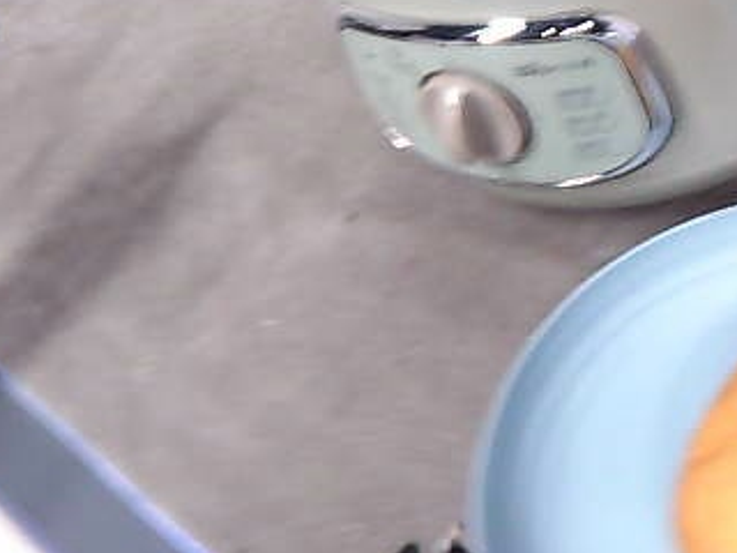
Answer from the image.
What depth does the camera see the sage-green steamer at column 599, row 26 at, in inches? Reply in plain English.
From the viewpoint of this photo, the sage-green steamer at column 599, row 26 is 12.3 inches away.

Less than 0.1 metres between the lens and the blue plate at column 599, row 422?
no

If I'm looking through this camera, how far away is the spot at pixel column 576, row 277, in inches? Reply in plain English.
Looking through the camera, the spot at pixel column 576, row 277 is about 15.8 inches away.

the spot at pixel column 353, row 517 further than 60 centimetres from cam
no

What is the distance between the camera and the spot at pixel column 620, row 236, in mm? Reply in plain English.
From the lens, the spot at pixel column 620, row 236 is about 403 millimetres away.

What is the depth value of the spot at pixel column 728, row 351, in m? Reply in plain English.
Measured from the camera, the spot at pixel column 728, row 351 is 0.351 metres away.

